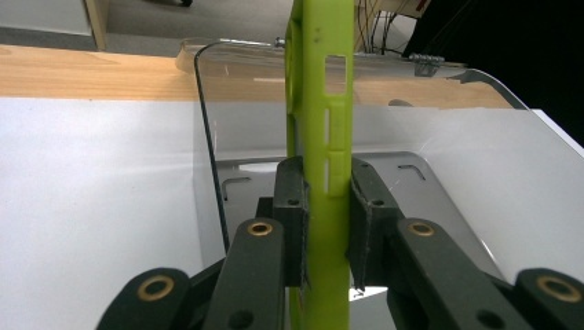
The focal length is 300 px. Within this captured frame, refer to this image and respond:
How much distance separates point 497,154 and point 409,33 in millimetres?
2157

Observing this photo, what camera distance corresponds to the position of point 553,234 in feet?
0.67

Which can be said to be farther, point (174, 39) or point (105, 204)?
point (174, 39)

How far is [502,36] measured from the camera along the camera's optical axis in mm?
1283

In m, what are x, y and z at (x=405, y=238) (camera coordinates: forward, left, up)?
(0.069, -0.026, -0.017)

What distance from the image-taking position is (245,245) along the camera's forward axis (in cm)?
6.6

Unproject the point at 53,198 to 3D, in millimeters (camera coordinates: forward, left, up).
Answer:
(181, 147, -21)

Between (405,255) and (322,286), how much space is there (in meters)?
0.04

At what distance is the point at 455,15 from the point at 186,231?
55.38 inches

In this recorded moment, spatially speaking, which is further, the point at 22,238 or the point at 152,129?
the point at 152,129

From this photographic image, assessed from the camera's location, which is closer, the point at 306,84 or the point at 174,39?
the point at 306,84

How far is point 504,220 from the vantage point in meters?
0.23

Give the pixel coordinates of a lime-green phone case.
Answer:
[321,124]

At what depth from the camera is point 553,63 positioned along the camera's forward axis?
1130 millimetres

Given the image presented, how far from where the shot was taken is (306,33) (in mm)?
89

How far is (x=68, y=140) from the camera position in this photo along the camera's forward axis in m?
0.21

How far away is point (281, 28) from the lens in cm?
175.7

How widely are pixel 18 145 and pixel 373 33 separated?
1763 millimetres
